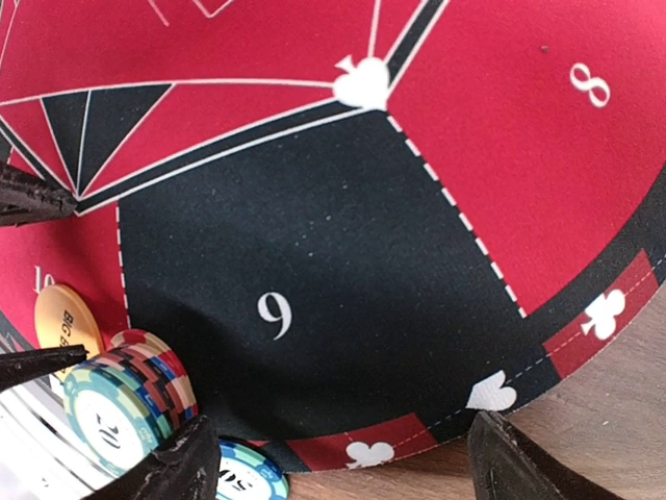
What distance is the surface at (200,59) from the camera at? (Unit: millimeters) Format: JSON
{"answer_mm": 93}
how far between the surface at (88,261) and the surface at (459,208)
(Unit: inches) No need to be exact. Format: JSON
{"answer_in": 5}
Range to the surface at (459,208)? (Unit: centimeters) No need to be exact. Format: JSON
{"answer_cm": 9}
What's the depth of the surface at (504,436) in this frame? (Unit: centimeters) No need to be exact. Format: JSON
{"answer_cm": 7}
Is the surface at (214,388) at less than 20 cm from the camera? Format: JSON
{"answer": true}
